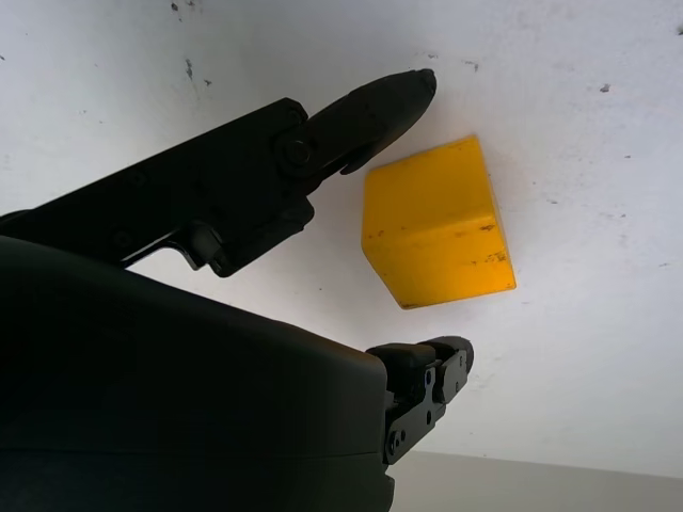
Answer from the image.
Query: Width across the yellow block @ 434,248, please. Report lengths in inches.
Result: 2 in.
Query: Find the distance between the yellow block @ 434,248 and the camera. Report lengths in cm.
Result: 15 cm.
